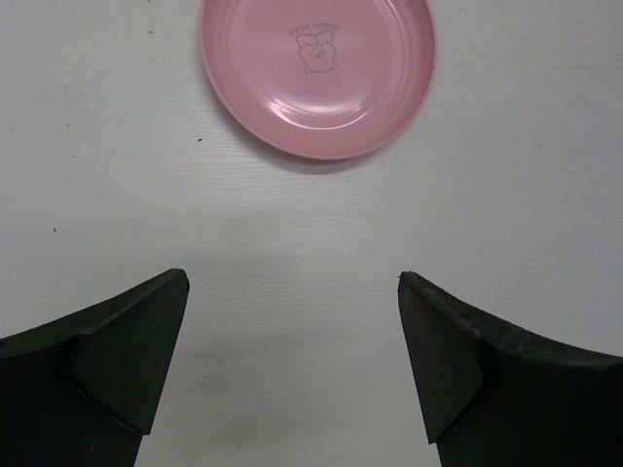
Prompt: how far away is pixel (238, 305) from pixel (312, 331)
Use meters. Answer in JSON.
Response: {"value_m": 0.069}

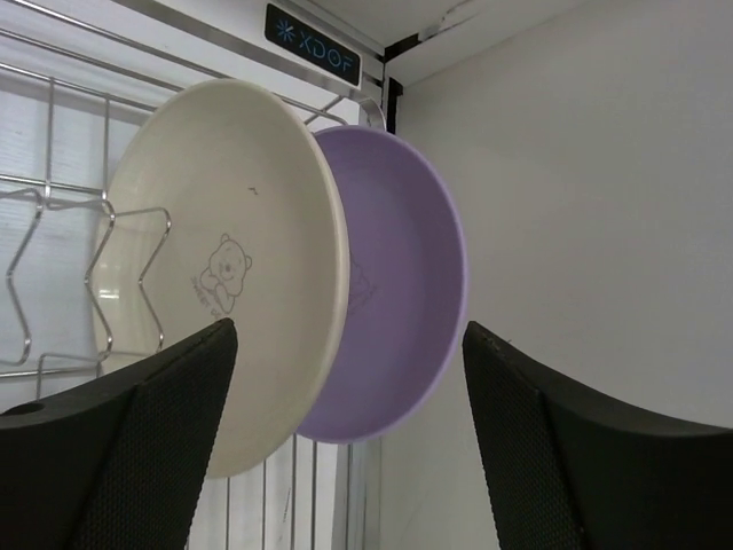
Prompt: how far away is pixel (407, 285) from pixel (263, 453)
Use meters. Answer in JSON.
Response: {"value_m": 0.126}

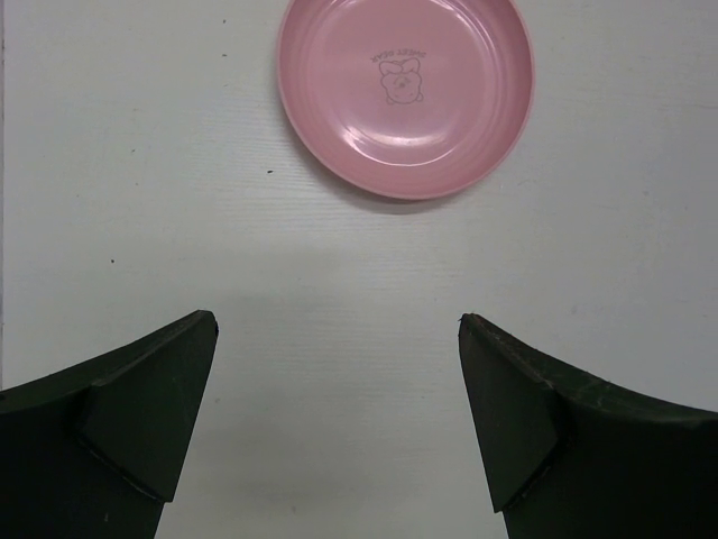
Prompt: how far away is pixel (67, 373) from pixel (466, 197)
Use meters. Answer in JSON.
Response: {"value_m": 0.322}

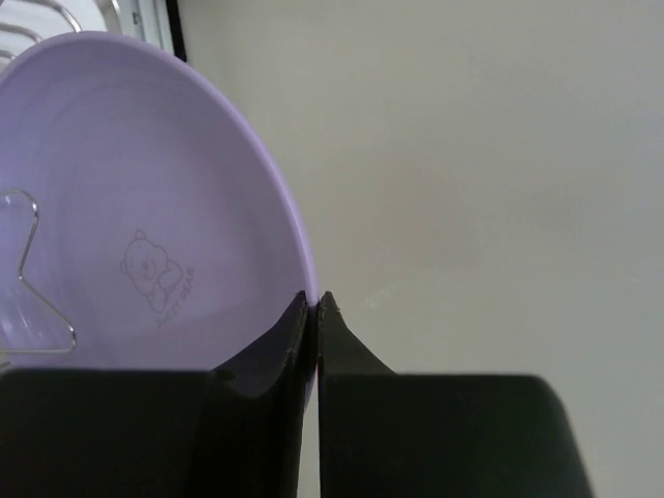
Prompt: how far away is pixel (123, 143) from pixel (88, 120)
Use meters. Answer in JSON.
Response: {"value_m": 0.019}

